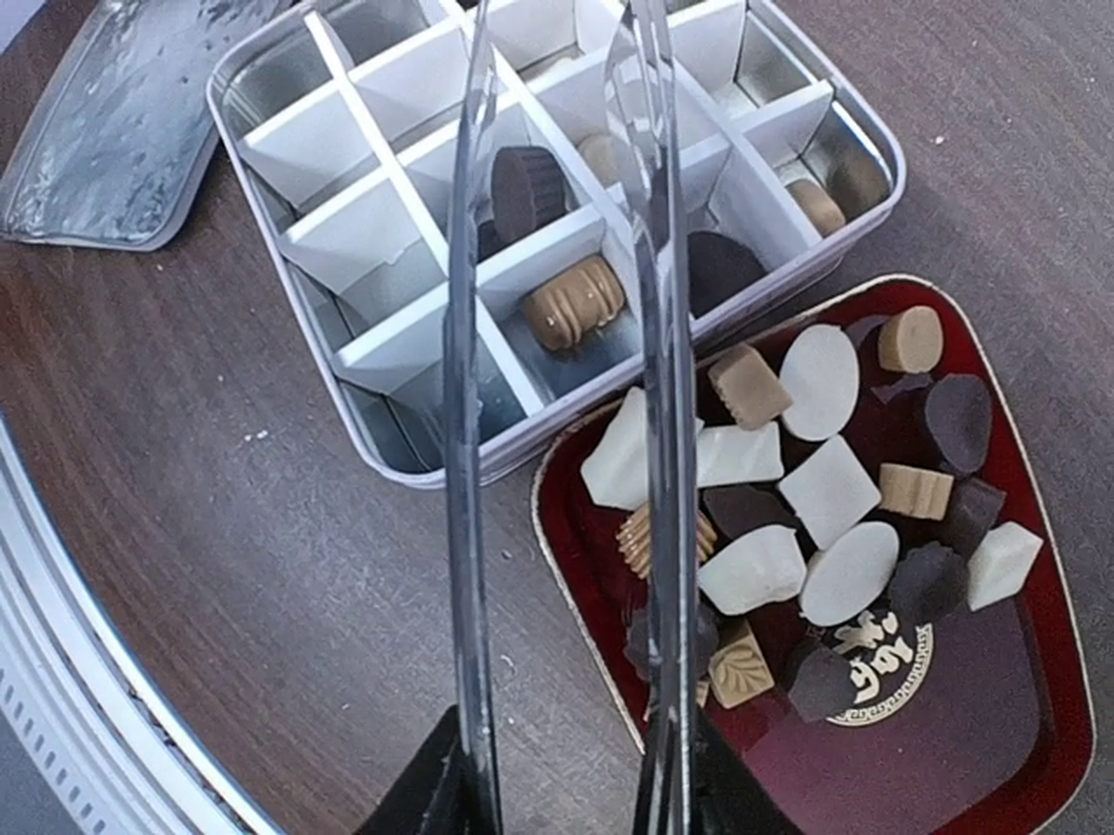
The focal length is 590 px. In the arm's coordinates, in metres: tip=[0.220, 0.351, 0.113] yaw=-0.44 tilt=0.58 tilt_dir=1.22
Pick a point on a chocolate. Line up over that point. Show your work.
Chocolate: pixel (528, 178)
Spot straight below the gripper: (590, 634)
Gap right in the image: about -0.014 m
Gap up in the image: about 0.133 m
Image right, in the arm's axes = (cos(yaw), sin(yaw)) = (cos(-0.44), sin(-0.44)) = (0.905, -0.426)
Image up, in the arm's axes = (-sin(yaw), cos(yaw)) = (0.426, 0.905)
Move = gap right * image right + gap up * image up = -0.014 * (0.905, -0.426) + 0.133 * (0.426, 0.905) = (0.044, 0.126) m
Target = tip + move = (0.220, 0.351) + (0.044, 0.126) = (0.264, 0.477) m
Length of the move = sqrt(0.044^2 + 0.126^2) = 0.133 m
Lined up to begin with (within 0.02 m)? 0.133 >= 0.02, so no
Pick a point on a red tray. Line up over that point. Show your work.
Red tray: pixel (987, 743)
Spot straight below the gripper: (590, 634)
Gap right in the image: about 0.164 m
Gap up in the image: about -0.070 m
Image right, in the arm's axes = (cos(yaw), sin(yaw)) = (cos(-0.44), sin(-0.44)) = (0.905, -0.426)
Image up, in the arm's axes = (-sin(yaw), cos(yaw)) = (0.426, 0.905)
Move = gap right * image right + gap up * image up = 0.164 * (0.905, -0.426) + (-0.070) * (0.426, 0.905) = (0.119, -0.133) m
Target = tip + move = (0.220, 0.351) + (0.119, -0.133) = (0.339, 0.218) m
Length of the move = sqrt(0.119^2 + (-0.133)^2) = 0.178 m
Lined up to begin with (within 0.02 m)? 0.178 >= 0.02, so no
